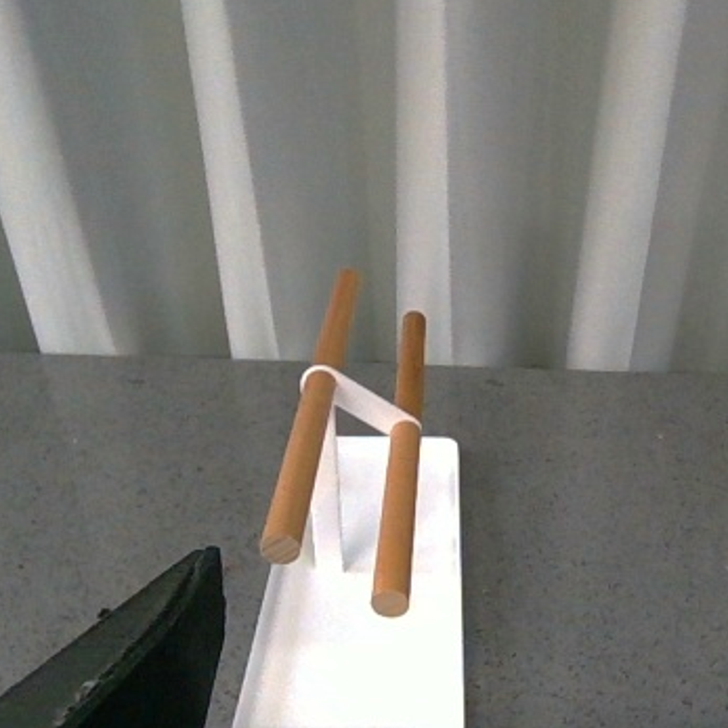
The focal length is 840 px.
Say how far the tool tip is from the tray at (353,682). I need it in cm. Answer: Around 34.4 cm to the tray at (353,682).
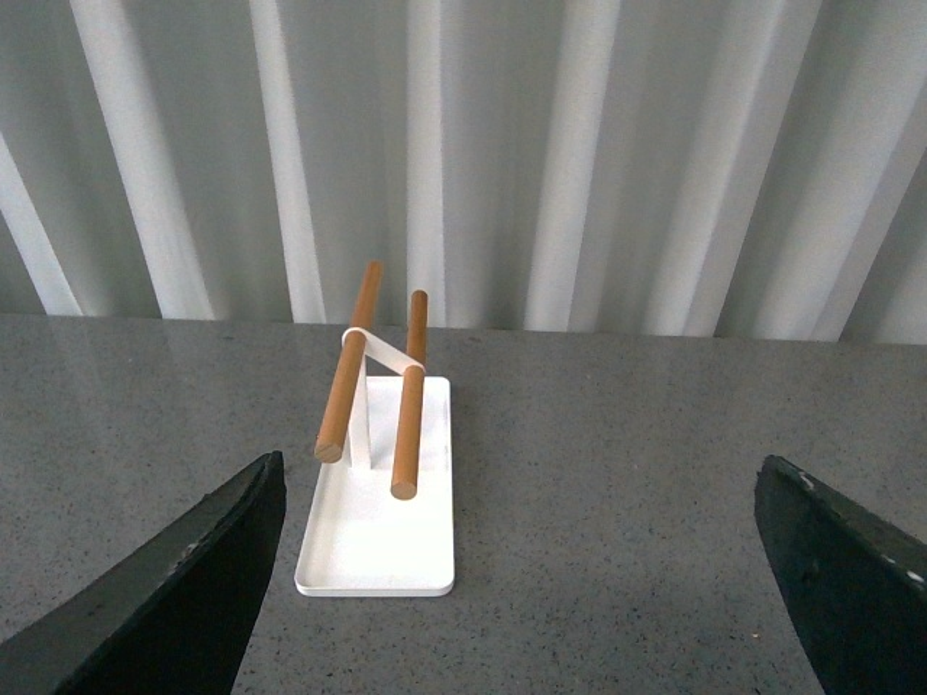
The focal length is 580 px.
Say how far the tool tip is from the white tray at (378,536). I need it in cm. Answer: Around 35.1 cm to the white tray at (378,536).
